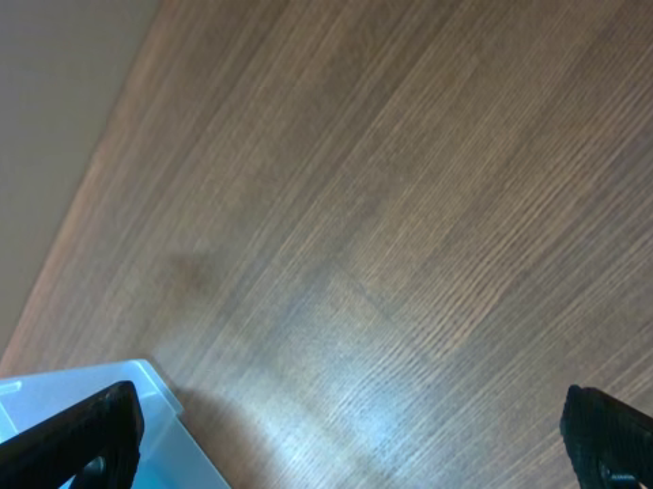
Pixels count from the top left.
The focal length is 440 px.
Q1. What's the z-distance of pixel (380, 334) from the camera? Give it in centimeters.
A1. 30.5 centimeters.

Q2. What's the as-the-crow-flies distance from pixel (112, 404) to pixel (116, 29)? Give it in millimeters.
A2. ~423 millimeters

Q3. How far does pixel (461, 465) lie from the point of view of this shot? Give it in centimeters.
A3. Estimated at 27.6 centimeters.

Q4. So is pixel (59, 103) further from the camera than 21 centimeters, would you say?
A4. yes

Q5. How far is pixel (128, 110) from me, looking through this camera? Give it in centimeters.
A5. I'd say 43.4 centimeters.

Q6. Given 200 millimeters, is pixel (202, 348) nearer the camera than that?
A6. no

